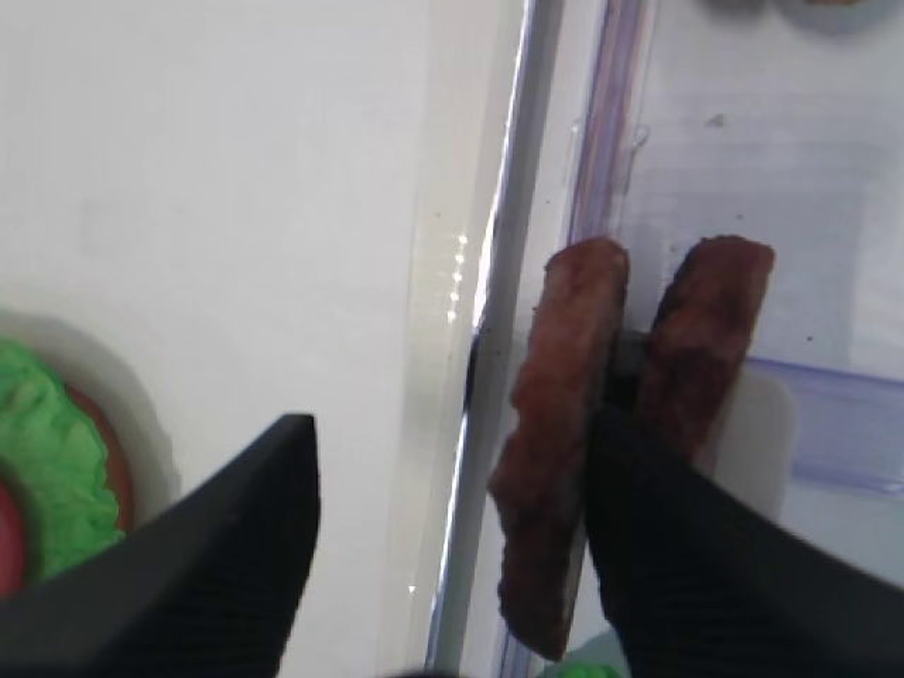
Need to align with the red tomato slice: what's my horizontal and vertical correction? A rough figure will do.
0.13m left; 0.07m down

What is the distance between the camera and the red tomato slice? A rough figure will do.
0.21m

